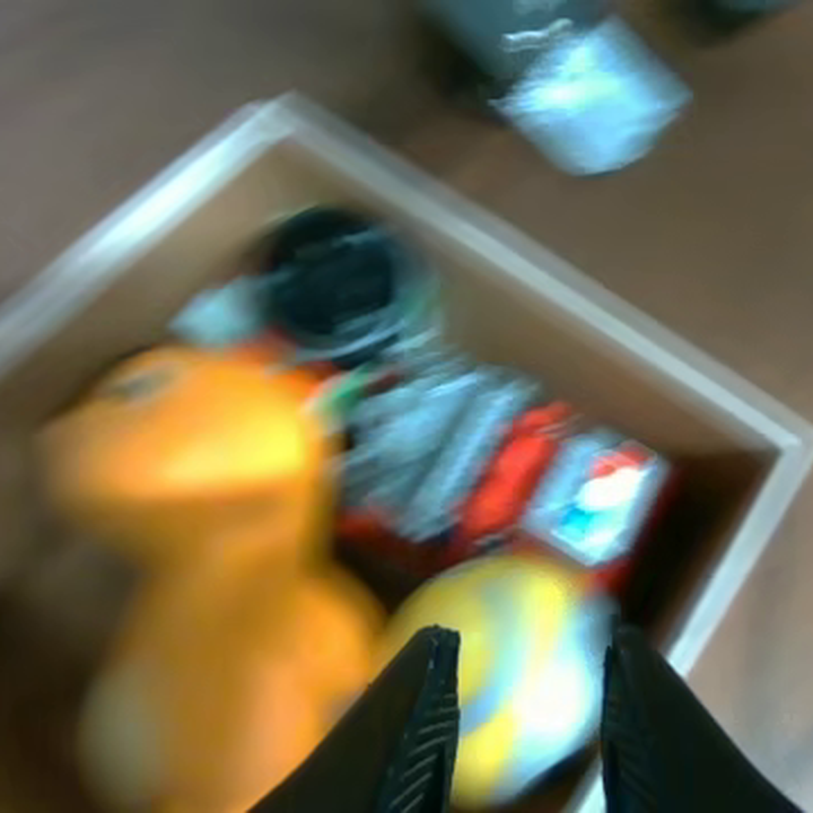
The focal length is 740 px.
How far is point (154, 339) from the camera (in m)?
0.225
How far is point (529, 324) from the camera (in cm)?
22.7
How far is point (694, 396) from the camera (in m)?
0.213
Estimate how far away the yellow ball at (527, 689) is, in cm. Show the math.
Real size ≈ 5.2 cm
Edges: (472, 561), (559, 764)
Size in pixels = √((559 − 472)² + (764 − 561)²) = 221 px
Distance = focal length × real size / size in pixels = 740 × 5.2 / 221 = 17.4 cm
